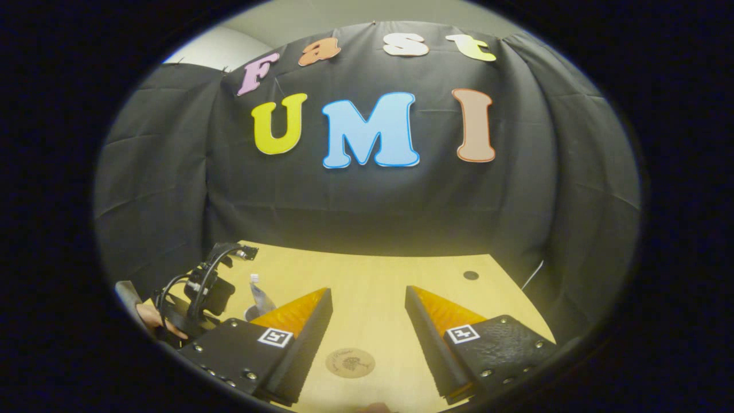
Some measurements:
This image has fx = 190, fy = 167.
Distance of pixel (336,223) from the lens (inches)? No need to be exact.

Somewhere near 28in.

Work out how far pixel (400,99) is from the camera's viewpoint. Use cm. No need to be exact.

Roughly 51cm.

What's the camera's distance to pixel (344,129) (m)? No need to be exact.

Looks like 0.61m.

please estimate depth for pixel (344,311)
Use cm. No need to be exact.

About 35cm.

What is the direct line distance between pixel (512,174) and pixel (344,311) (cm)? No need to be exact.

It comes to 68cm.

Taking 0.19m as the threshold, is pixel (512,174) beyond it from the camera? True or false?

true

